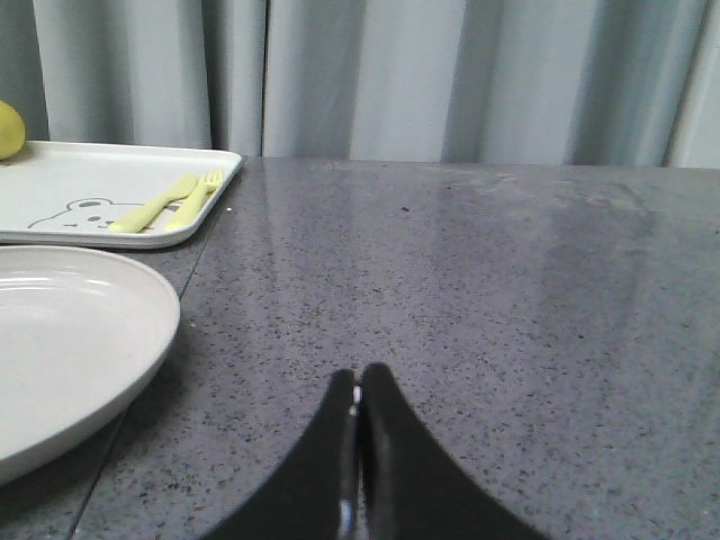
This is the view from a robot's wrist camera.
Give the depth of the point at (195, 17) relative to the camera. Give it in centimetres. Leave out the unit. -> 62.8
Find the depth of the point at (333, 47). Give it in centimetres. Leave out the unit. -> 67.3
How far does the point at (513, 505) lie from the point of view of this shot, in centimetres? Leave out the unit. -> 21.0
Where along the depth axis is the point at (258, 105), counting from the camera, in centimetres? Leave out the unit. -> 67.3
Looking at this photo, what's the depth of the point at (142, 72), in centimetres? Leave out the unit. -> 65.0
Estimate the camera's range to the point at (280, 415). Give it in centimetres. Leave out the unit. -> 24.8
